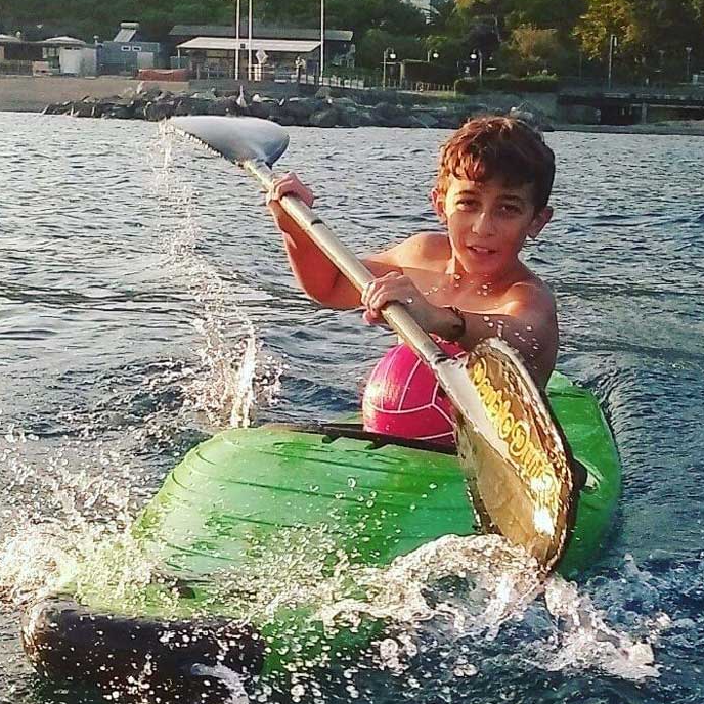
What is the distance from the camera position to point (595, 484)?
418 centimetres

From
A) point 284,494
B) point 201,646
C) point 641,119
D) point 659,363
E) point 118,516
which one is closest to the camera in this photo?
point 201,646

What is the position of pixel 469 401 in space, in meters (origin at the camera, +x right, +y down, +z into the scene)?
(0.28, 0.12, 3.22)

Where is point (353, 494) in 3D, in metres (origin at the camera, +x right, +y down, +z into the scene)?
(0.00, 0.38, 3.55)

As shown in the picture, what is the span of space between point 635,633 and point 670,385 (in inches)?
112

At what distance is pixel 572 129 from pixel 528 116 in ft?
8.43

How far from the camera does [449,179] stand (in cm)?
383

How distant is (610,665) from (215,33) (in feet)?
220

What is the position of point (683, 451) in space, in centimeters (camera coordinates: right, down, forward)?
(128, 39, 517)

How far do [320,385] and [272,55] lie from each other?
58022mm

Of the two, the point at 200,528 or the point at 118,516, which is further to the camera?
the point at 118,516

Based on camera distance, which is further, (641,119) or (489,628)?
(641,119)

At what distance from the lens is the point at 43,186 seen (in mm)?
16736

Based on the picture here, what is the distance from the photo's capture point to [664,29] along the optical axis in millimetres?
56823

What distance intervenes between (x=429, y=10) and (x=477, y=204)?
7497 centimetres

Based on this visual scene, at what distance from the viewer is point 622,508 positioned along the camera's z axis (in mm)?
4476

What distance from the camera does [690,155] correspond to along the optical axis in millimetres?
29444

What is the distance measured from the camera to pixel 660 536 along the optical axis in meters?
4.28

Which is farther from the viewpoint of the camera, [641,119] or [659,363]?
[641,119]

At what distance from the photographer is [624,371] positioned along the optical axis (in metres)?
6.56

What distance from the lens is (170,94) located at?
154 feet

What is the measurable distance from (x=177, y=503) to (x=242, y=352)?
3471mm

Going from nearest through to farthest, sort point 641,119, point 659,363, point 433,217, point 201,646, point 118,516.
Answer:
point 201,646 → point 118,516 → point 659,363 → point 433,217 → point 641,119
